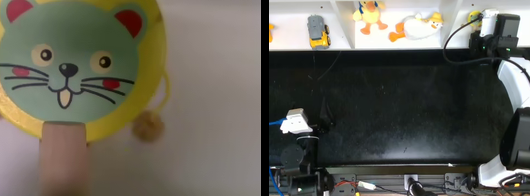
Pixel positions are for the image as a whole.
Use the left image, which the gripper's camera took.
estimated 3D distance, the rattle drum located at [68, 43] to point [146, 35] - 1.0 in
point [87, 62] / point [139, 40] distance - 0.7 in
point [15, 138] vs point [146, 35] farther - point [15, 138]
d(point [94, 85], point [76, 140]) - 0.7 in
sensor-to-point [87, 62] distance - 3.5 in
